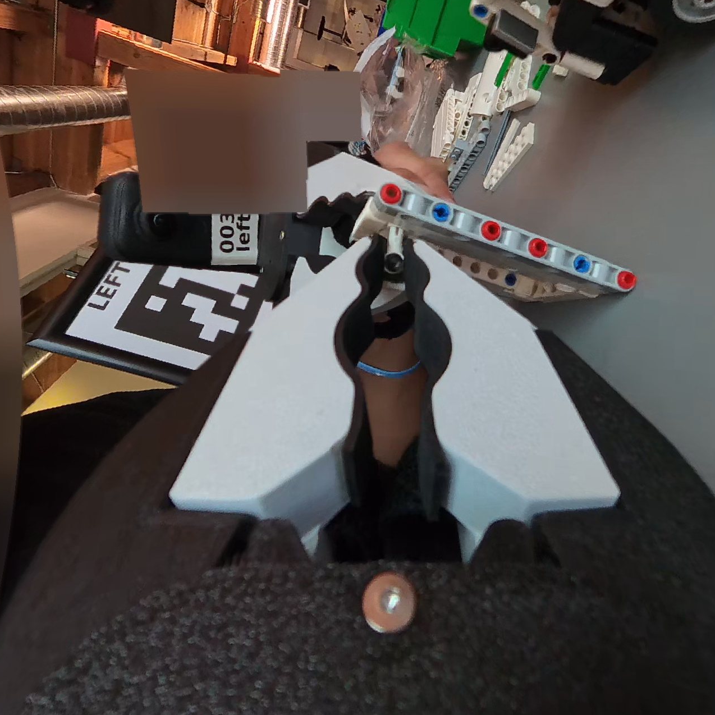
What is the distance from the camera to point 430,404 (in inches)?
3.11

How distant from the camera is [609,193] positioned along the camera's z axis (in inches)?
6.23

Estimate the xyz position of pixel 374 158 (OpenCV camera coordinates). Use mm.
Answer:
(8, -98, 207)

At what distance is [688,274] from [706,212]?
18mm

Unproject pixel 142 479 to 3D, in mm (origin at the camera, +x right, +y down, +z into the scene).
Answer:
(-31, 17, 73)

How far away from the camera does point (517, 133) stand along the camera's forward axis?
264mm

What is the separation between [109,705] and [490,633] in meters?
0.04

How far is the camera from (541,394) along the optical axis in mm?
79

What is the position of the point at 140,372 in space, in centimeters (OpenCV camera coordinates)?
(-25.2, 1.0, 56.4)

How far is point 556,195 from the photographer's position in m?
0.20

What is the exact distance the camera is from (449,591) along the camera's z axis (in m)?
0.05

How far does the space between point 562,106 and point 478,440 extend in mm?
216

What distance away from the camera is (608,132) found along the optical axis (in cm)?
16.5

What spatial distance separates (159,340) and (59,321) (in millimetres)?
110

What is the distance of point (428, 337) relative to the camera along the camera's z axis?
4.02 inches

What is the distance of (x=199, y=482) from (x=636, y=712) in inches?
2.27

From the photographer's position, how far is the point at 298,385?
8.5 centimetres
